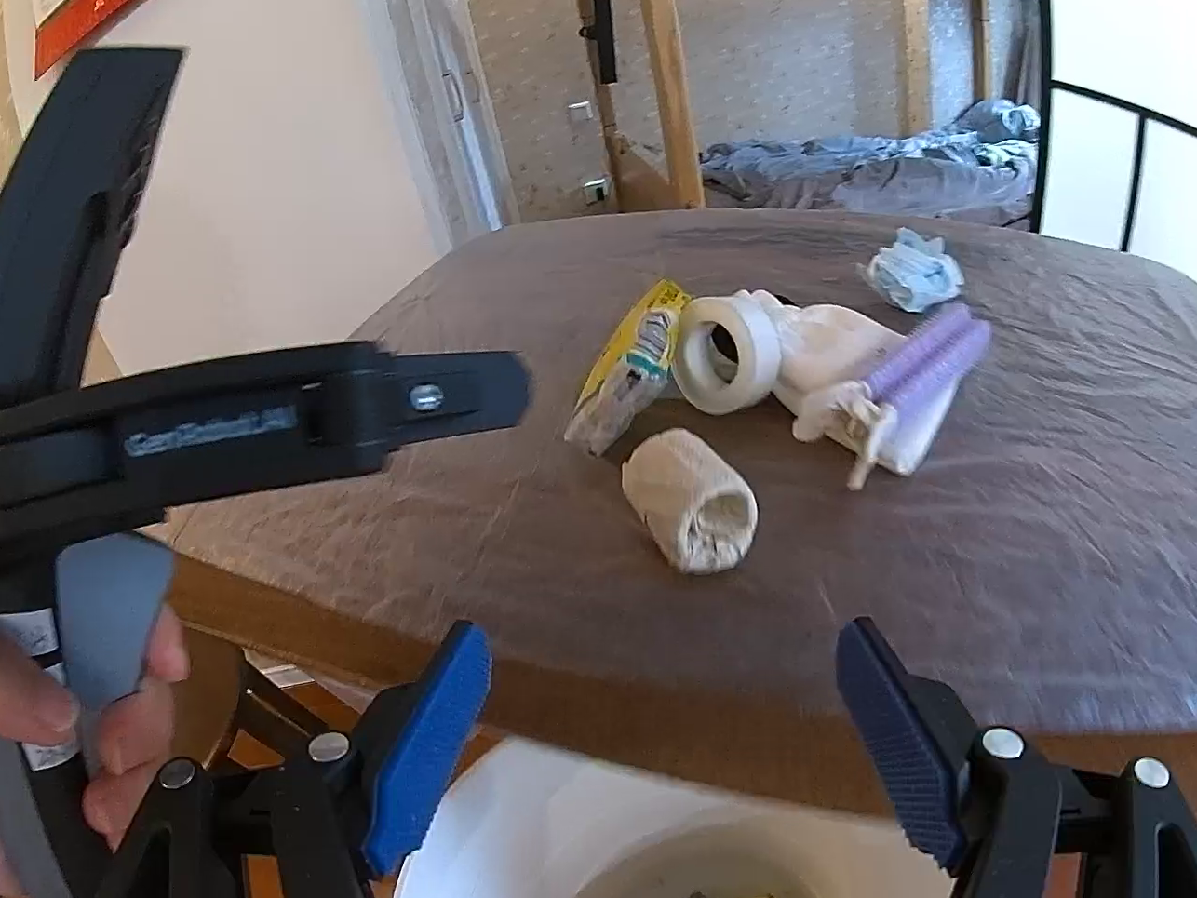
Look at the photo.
Input: Pick the nearer of the wooden bunk bed at <658, 49> and the wad at <695, 505>.
Output: Weighing the wooden bunk bed at <658, 49> against the wad at <695, 505> for camera distance, the nearer is the wad.
Input: the wad at <695, 505> how wide
(in inches)
Output: The breadth of the wad at <695, 505> is about 1.4 inches.
Input: How far is the wad at <695, 505> to the wooden bunk bed at <658, 49>? (in inches)
Output: Between the wad at <695, 505> and the wooden bunk bed at <658, 49>, the distance is 47.6 inches.
Input: real length of the wad at <695, 505>? (in inches)
Output: The longest side of the wad at <695, 505> is approximately 2.1 inches.
